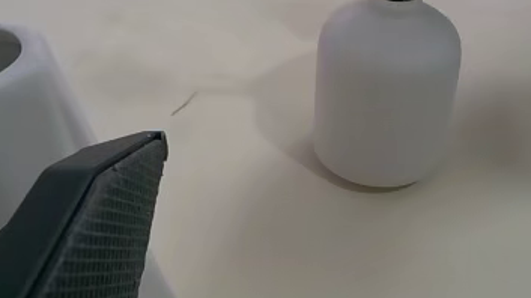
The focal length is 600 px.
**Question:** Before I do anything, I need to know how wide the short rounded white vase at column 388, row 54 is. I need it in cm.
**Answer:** 6.8 centimetres

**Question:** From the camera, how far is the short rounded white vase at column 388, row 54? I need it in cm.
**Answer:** 26.8 centimetres

